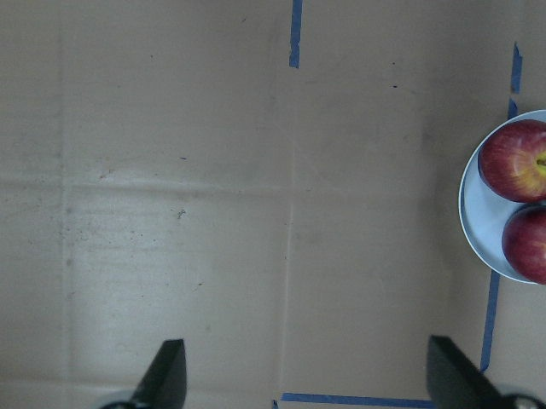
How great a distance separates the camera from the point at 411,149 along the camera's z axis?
1.381 feet

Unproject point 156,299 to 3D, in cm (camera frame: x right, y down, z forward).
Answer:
(-13.2, 10.5, 44.4)

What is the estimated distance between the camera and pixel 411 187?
1.395 feet

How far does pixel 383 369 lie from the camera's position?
449 mm

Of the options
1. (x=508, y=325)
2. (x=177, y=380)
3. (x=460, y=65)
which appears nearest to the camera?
(x=177, y=380)

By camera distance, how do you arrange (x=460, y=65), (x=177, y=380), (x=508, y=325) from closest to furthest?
(x=177, y=380) → (x=460, y=65) → (x=508, y=325)

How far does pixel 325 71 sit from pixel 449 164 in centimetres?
16.5

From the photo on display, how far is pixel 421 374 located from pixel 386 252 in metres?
0.148

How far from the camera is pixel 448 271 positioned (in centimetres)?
43.4

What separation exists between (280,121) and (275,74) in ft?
0.160

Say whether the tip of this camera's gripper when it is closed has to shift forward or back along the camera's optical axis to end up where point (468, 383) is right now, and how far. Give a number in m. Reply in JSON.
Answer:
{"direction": "back", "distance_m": 0.048}

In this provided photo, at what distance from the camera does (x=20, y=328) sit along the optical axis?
450mm

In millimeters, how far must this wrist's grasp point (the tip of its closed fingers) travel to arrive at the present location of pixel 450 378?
56

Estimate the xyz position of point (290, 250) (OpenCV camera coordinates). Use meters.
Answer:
(0.018, 0.049, 0.436)

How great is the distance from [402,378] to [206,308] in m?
0.236

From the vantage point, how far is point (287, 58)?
1.357 ft

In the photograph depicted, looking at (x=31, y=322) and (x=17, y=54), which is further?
(x=31, y=322)

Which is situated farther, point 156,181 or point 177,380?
point 156,181

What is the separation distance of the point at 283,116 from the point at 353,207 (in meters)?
0.123

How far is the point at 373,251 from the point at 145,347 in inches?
10.97

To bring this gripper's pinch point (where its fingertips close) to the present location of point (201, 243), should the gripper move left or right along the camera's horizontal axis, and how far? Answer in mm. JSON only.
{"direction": "left", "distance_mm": 92}

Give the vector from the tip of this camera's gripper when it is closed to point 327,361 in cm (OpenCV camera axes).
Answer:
(4.8, 11.9, 28.9)

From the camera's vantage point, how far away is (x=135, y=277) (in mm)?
442

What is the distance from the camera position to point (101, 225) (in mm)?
437

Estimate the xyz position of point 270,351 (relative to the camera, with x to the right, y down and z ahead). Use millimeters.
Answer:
(-5, 165, 449)

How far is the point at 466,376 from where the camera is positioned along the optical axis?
0.116 metres

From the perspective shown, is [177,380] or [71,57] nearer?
[177,380]
